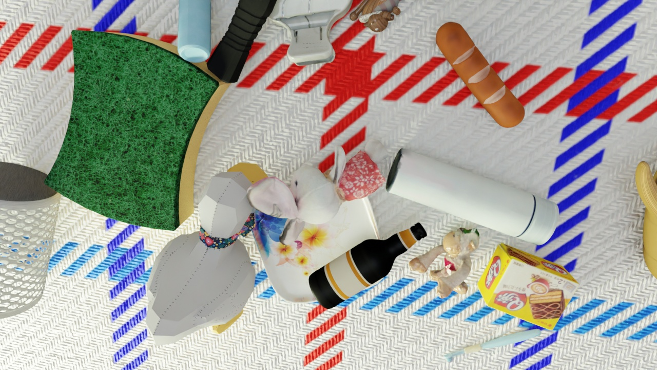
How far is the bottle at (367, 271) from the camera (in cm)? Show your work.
Edges: (314, 296), (423, 228)
Actual span parallel to the image plane ≈ 18.6 cm
Apparent span = √((423 - 314)² + (296 - 228)²) = 128 px
Focal length ≈ 470 px
Distance = focal length · actual span / apparent span = 470 · 18.6 / 128 = 68.3 cm
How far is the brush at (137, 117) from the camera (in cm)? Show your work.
Edges: (154, 39), (106, 216)
Actual span parallel to the image plane ≈ 25.9 cm
Apparent span = √((154 - 106)² + (216 - 39)²) = 183 px
Distance = focal length · actual span / apparent span = 470 · 25.9 / 183 = 66.5 cm
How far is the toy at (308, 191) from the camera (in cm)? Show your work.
Edges: (267, 215), (384, 146)
Actual span parallel to the image plane ≈ 18.2 cm
Apparent span = √((384 - 267)² + (215 - 146)²) = 136 px
Distance = focal length · actual span / apparent span = 470 · 18.2 / 136 = 62.9 cm
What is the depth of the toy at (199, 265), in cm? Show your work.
Edges: (239, 162), (220, 332)
Actual span parallel to the image plane ≈ 23.5 cm
Apparent span = √((239 - 220)² + (332 - 162)²) = 171 px
Distance = focal length · actual span / apparent span = 470 · 23.5 / 171 = 64.6 cm
